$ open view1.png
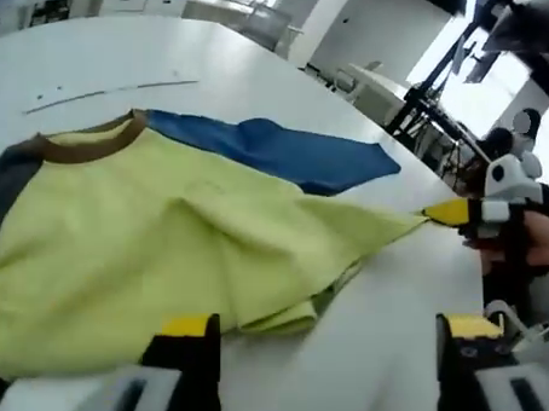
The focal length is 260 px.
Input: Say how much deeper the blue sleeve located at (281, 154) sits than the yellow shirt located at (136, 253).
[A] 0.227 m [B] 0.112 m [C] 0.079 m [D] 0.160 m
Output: D
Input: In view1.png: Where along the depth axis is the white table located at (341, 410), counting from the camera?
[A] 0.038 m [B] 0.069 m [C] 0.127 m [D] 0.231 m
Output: C
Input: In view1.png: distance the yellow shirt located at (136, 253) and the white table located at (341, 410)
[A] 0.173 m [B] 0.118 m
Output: A
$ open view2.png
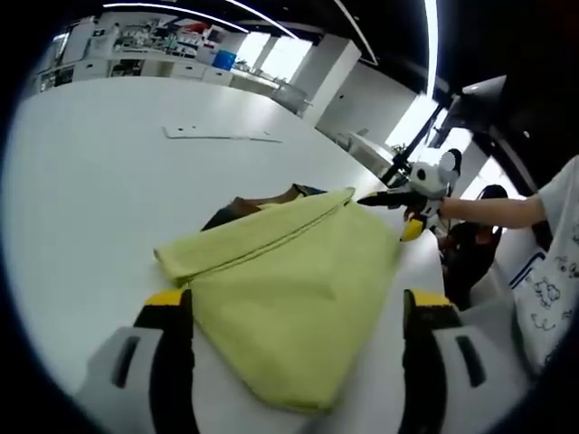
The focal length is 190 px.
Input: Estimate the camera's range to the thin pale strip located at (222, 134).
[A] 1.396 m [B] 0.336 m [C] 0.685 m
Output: B
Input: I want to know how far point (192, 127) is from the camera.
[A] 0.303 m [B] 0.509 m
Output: A
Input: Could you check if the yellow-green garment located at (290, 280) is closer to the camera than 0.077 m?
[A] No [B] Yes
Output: A
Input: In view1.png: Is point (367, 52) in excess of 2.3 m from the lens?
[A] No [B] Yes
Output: B
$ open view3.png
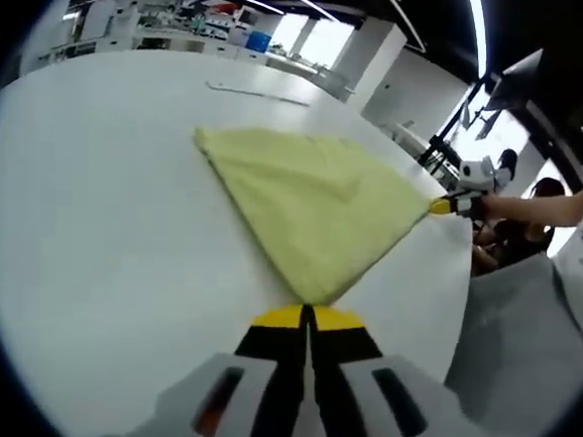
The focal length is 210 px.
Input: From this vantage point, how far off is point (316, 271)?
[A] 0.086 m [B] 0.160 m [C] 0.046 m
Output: B
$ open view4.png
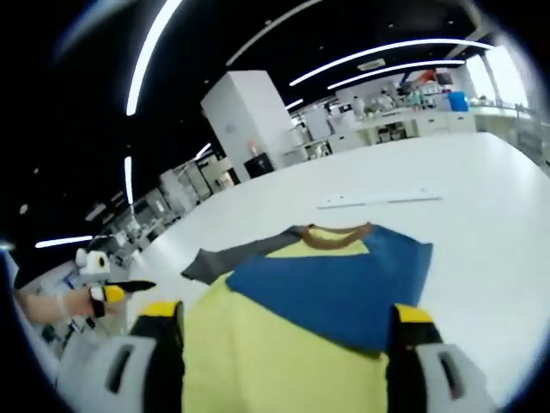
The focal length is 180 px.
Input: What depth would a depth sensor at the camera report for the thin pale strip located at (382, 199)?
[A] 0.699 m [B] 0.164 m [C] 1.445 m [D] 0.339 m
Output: D
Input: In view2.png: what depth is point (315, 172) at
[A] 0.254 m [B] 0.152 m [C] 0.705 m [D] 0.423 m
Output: D
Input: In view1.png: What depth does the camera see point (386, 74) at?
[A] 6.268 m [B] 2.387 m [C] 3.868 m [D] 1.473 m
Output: C
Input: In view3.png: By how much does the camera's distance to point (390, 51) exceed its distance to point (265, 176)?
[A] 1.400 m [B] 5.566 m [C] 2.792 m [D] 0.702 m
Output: C
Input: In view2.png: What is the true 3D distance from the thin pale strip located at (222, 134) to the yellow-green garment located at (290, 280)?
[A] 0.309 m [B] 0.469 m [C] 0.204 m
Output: A
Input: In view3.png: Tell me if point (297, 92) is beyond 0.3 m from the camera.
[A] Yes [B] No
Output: A
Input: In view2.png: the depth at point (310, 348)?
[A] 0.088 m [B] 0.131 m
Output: B
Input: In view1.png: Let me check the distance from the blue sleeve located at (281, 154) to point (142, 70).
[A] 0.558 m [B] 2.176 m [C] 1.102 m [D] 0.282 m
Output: D
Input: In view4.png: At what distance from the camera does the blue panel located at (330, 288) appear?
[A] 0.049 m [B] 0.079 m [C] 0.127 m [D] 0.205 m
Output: D
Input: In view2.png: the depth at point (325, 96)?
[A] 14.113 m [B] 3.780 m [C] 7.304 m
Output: B
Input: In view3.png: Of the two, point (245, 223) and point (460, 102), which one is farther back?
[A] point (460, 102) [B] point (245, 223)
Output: A
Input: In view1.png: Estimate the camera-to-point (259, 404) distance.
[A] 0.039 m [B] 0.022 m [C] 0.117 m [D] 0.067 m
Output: C
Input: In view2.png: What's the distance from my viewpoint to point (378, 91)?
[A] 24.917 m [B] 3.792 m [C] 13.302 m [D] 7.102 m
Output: B
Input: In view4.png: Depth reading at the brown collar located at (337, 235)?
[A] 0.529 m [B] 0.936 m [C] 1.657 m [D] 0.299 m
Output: D
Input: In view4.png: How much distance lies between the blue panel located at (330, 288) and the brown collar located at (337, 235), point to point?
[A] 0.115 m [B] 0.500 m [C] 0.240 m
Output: A
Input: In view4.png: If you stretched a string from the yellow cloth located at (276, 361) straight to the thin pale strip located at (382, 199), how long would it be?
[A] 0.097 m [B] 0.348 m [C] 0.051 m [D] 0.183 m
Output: B
